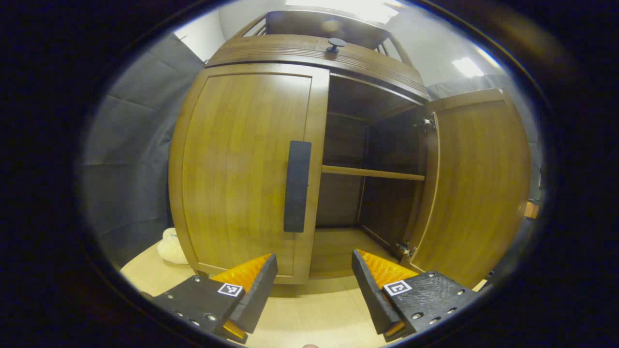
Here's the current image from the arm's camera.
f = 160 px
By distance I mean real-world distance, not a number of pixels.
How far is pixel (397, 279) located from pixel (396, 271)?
~1.1 centimeters
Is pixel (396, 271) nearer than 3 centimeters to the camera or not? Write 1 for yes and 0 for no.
0
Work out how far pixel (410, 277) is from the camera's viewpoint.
~6.5 centimeters
